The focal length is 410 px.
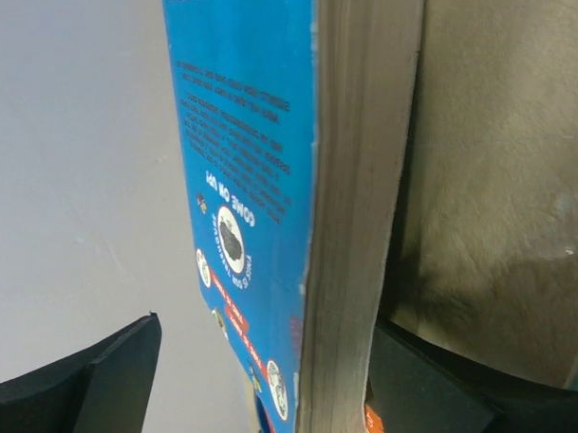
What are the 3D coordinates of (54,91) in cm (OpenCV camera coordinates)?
(-11.8, -6.3, 20.0)

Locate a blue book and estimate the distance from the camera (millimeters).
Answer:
(247, 180), 123 millimeters

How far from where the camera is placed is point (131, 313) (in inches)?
13.73

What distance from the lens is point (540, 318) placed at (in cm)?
10.2

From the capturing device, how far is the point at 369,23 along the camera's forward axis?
7.9 centimetres

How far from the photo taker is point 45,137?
213 mm

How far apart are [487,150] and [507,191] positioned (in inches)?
0.42

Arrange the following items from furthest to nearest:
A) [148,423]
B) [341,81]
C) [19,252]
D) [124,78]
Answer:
[148,423]
[19,252]
[124,78]
[341,81]

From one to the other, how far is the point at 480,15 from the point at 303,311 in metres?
0.077

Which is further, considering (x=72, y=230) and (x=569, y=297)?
(x=72, y=230)

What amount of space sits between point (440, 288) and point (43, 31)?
199 millimetres

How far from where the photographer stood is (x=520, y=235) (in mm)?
100

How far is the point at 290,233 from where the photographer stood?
10.2 cm

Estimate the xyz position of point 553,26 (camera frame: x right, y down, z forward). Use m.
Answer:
(0.048, -0.035, 0.077)

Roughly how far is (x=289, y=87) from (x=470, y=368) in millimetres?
72

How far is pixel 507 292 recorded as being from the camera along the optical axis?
10.8 centimetres

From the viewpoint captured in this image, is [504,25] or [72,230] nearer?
[504,25]

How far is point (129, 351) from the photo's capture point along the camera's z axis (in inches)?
4.03
